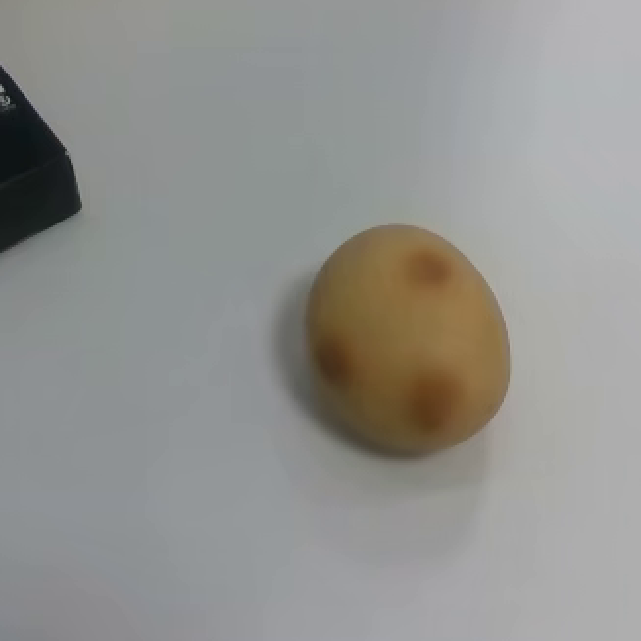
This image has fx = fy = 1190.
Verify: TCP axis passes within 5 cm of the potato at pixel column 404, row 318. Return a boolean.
false
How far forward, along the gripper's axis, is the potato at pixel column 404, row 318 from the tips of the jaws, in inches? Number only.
8.9
